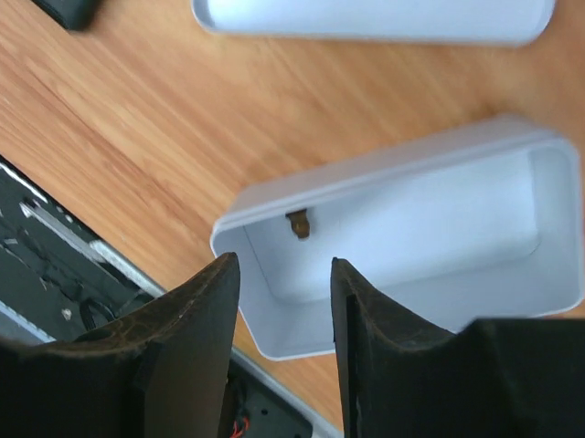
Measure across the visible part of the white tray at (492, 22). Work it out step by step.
Real span ≈ 18.9 cm
Opposite edges: (199, 22), (547, 22)
Span in the image = 547 - 199 = 348 px
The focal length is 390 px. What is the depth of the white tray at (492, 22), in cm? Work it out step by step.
Depth = focal length * real span / span in the image = 390 * 18.9 / 348 = 21.2 cm
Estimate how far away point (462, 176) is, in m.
0.246
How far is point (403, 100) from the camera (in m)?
0.234
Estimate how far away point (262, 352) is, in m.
0.243
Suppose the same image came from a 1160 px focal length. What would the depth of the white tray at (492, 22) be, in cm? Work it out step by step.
Depth = focal length * real span / span in the image = 1160 * 18.9 / 348 = 63.0 cm
